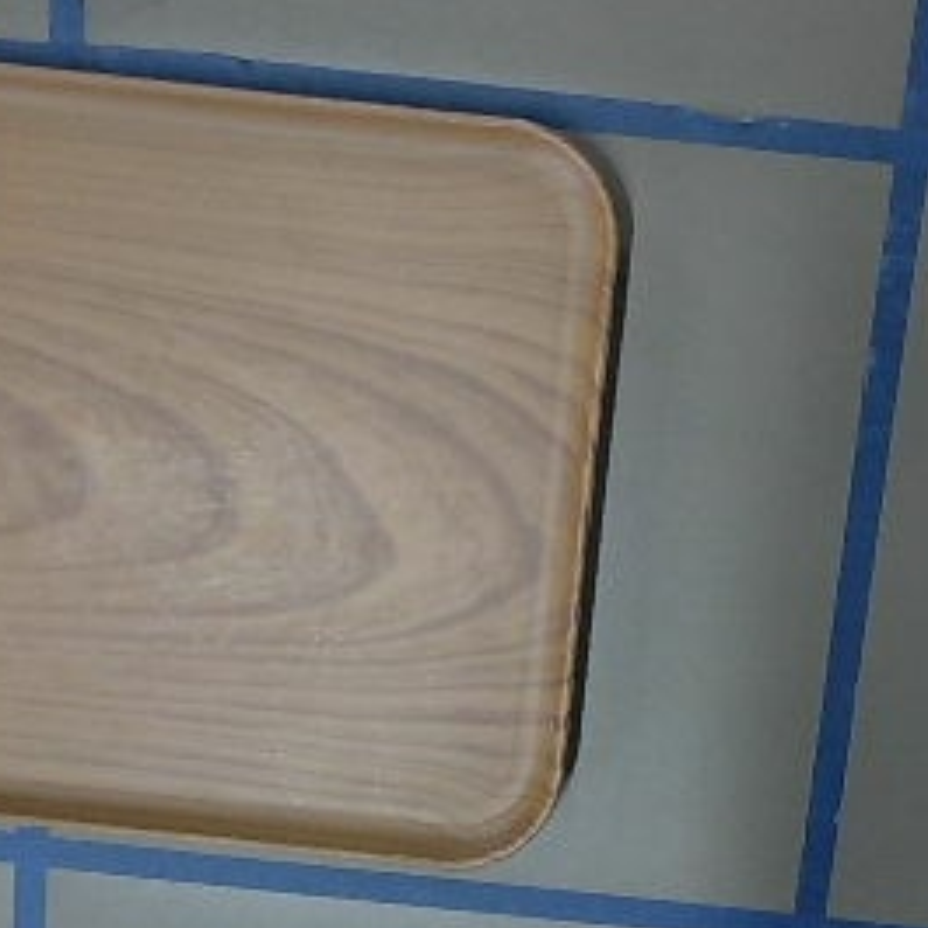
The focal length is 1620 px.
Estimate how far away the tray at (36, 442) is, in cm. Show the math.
Real size ≈ 22.4 cm
Opposite edges: (13, 812), (90, 77)
Size in the image = sqrt((90 - 13)^2 + (812 - 77)^2) = 739 px
Depth = focal length * real size / size in the image = 1620 * 22.4 / 739 = 49.1 cm
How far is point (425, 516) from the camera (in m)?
0.482
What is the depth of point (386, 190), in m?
0.465
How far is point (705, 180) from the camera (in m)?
0.465
